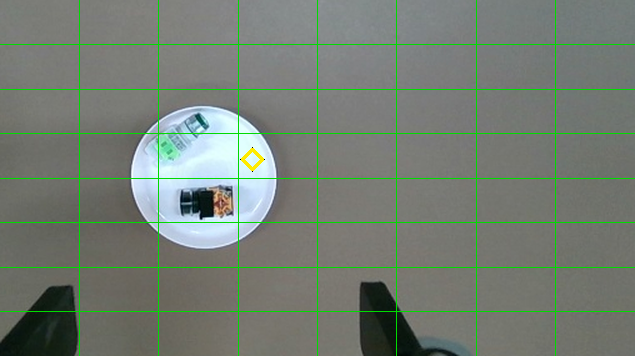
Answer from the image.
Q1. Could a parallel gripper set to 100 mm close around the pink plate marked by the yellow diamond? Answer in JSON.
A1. {"answer": false}

